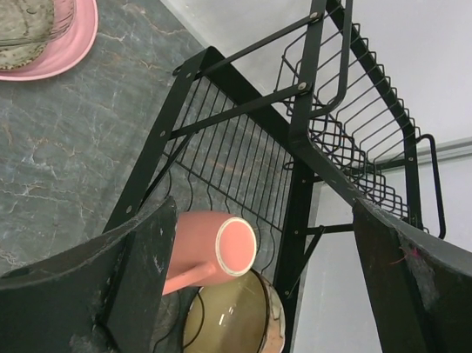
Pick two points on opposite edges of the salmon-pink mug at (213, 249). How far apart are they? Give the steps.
True size ≈ 7.1 cm
Opposite edges: (206, 285), (222, 212)
Apparent size = sqrt((222 - 206)^2 + (285 - 212)^2) = 75 px
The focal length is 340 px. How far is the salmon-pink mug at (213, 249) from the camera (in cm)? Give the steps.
Depth = focal length * true size / apparent size = 340 * 7.1 / 75 = 32.2 cm
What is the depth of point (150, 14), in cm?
47.9
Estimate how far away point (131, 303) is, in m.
0.099
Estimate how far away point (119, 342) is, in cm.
9.1
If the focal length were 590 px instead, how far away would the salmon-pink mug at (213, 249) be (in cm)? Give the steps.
Depth = focal length * true size / apparent size = 590 * 7.1 / 75 = 55.9 cm
